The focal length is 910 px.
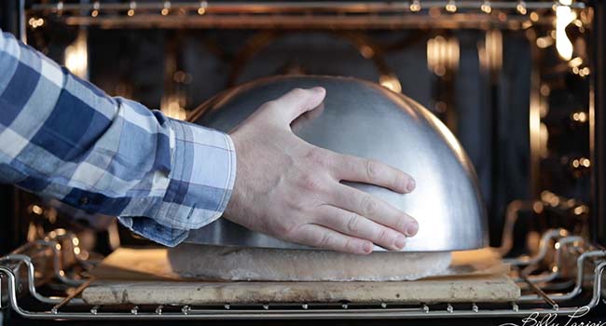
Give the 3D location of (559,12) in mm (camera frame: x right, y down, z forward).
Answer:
(322, -189, 1143)

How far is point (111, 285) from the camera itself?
89 cm

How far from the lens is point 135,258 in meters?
1.09

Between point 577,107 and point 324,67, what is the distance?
1.44ft

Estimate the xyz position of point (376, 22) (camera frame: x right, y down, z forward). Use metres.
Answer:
(0.11, -0.21, 1.35)

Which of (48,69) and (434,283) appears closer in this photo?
(48,69)

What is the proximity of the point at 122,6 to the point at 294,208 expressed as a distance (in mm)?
402

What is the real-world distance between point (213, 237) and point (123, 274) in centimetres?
16

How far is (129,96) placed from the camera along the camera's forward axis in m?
1.45

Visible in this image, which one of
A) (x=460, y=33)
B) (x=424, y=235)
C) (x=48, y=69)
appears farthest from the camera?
(x=460, y=33)

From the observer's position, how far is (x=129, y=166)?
2.52ft

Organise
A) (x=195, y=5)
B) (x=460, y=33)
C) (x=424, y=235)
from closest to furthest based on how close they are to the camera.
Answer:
(x=424, y=235) → (x=195, y=5) → (x=460, y=33)

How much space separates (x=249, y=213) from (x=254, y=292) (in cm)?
8

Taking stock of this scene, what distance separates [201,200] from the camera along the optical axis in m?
0.81

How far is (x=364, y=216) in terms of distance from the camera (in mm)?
839

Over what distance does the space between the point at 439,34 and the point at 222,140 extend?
0.73 m

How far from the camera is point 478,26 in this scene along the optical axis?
144 cm

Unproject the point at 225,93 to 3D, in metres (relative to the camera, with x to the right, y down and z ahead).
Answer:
(-0.09, -0.08, 1.01)

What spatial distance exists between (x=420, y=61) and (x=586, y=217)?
0.46 metres

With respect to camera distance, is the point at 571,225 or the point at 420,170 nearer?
the point at 420,170

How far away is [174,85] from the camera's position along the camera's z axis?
1448mm

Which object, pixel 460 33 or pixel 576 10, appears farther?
pixel 460 33

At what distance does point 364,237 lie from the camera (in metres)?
0.85
